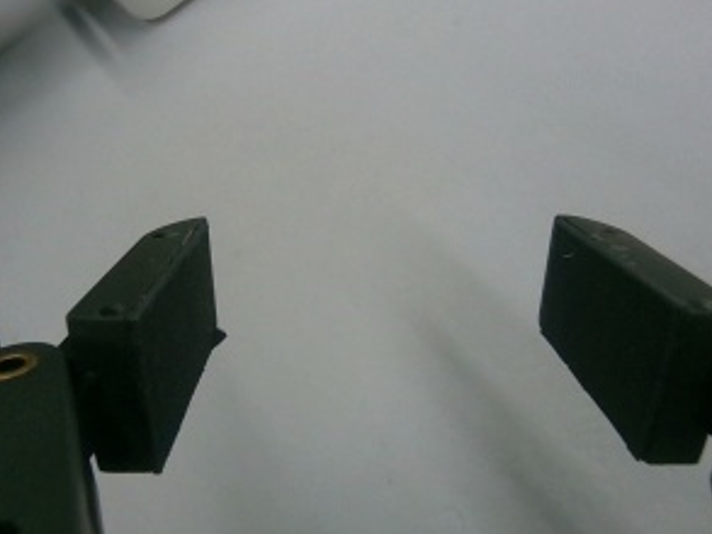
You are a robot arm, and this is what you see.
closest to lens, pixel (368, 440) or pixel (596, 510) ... pixel (596, 510)
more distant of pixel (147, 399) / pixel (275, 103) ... pixel (275, 103)
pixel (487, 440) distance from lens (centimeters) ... 14.1
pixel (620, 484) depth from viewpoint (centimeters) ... 12.7
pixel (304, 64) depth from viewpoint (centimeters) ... 25.8
